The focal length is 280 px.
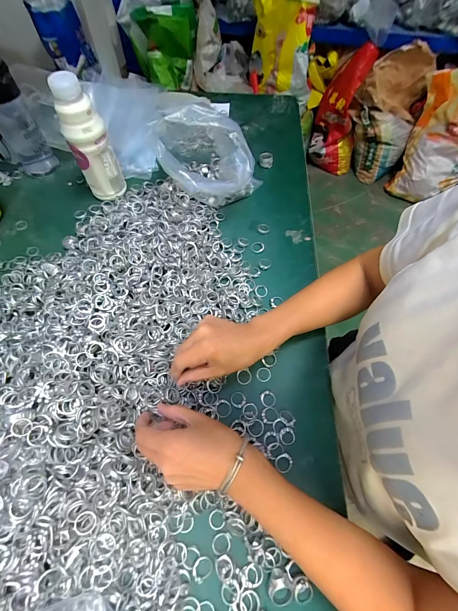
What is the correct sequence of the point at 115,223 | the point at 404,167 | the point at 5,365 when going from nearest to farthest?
the point at 5,365 < the point at 115,223 < the point at 404,167

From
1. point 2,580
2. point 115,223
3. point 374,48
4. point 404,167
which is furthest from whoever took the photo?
point 404,167

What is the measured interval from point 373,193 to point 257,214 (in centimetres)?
146.2

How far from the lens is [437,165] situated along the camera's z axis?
1.429m

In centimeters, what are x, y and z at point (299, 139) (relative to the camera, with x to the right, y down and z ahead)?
(16.0, -37.6, 63.3)

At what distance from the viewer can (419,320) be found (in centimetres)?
23.3

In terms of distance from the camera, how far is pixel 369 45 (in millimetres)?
1255

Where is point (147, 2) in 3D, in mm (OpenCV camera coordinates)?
(-367, -1357, 1256)

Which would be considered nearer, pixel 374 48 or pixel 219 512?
pixel 219 512

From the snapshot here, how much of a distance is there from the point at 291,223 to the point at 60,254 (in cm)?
42.1

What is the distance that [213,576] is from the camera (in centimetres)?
30.8

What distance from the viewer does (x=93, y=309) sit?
38.0 centimetres

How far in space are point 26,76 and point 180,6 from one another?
100.5cm

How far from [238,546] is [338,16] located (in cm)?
195.8

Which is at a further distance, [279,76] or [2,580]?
[279,76]

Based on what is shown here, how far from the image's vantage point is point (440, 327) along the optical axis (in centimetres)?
21.8

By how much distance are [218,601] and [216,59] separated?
1.822 m

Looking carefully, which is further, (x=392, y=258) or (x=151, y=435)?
(x=392, y=258)

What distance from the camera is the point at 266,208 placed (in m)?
0.559

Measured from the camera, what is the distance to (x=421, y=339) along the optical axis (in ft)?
0.747

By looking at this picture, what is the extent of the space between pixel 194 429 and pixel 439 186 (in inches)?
71.49

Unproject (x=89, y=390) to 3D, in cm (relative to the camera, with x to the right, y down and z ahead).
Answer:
(-16.3, 10.0, 32.7)

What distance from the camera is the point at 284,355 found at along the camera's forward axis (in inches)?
16.49
